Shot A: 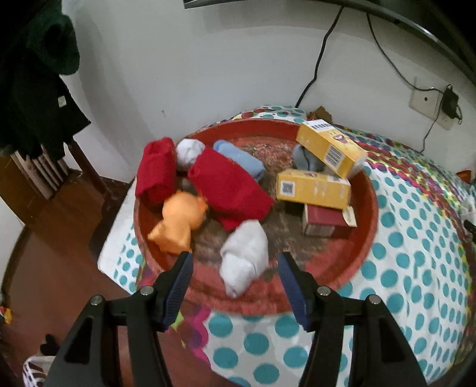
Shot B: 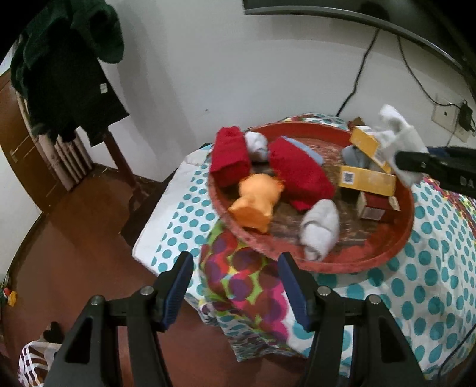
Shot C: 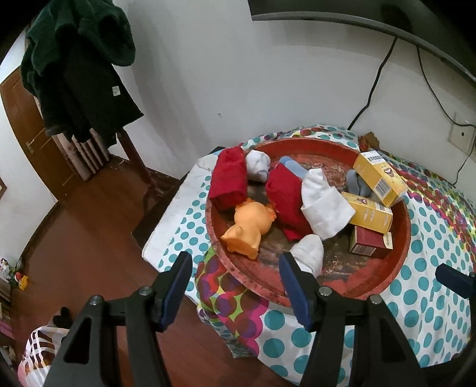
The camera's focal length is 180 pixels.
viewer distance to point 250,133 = 23.9 inches
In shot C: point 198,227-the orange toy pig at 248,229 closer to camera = The orange toy pig at 248,229
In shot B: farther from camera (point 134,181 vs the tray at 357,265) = Point 134,181
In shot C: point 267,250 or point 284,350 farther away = Point 267,250
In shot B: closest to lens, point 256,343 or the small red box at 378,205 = The small red box at 378,205
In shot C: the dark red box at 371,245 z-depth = 7.3 inches
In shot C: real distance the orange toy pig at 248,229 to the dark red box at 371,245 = 6.5 inches
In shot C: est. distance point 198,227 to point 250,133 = 14.7 inches
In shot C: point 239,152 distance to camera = 11.0 inches
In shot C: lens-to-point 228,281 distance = 8.8 inches
